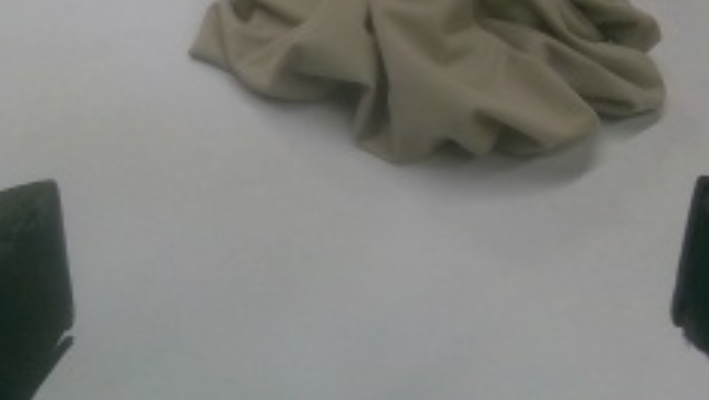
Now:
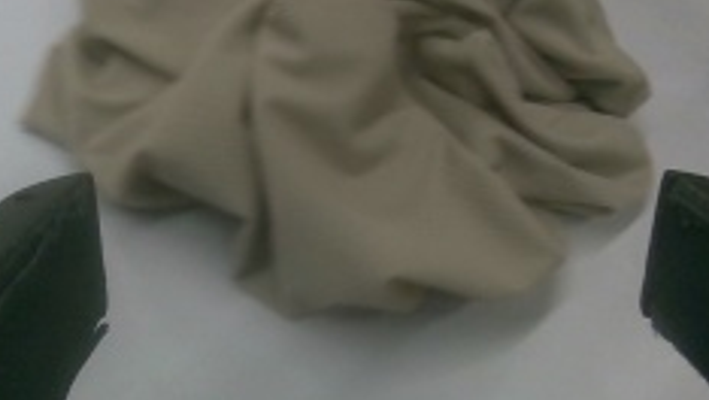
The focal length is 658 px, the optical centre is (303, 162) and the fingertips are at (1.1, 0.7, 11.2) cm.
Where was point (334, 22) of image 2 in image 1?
out of view
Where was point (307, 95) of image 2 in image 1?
[411, 8]
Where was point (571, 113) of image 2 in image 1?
[600, 43]
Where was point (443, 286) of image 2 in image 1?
[512, 124]
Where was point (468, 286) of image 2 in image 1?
[530, 128]
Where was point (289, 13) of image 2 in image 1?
out of view
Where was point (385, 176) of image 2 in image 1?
[466, 67]
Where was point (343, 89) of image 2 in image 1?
[437, 4]
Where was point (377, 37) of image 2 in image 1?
out of view
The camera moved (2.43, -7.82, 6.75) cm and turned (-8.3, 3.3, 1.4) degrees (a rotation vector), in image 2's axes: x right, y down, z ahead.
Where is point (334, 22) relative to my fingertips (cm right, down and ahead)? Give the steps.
Same point in image 1: out of view, so can't triangulate
Depth ≈ 18.2 cm
Right of the camera = (x − centre x) × depth / focal length = (334 − 303) × 18.2 / 658 = 0.9 cm
Down from the camera = (y − centre y) × depth / focal length = (22 − 162) × 18.2 / 658 = -3.9 cm
Offset = (right, down, depth) − fingertips = (0.9, -3.9, 18.2) − (1.1, 0.7, 11.2) = (-0.2, -4.6, 7.0) cm
Between the fingers? no
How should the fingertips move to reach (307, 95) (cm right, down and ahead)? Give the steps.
Same point in image 1: (411, 8)
Lens distortion: small
With the camera's turn undone = (411, 8) rotated by (8.3, -3.3, -1.4) degrees = (371, -97)
Parallax in y = -97 − 95 = -192 px
Pixels from centre = -97 − 162 = -259 px
Depth = (focal length × move down − pixels from centre × move ahead) / parallax = (658 × (-7.82) − (-259) × 6.75) / (-192) = (-5145.56 − (-1748.25)) / (-192) = -3397.31 / (-192) = 17.7 cm
Right of the camera = (x − centre x) × depth / focal length = (307 − 303) × 17.7 / 658 = 0.1 cm
Down from the camera = (y − centre y) × depth / focal length = (95 − 162) × 17.7 / 658 = -1.8 cm
Offset = (right, down, depth) − fingertips = (0.1, -1.8, 17.7) − (1.1, 0.7, 11.2) = (-1.0, -2.5, 6.5) cm
Between the fingers? no
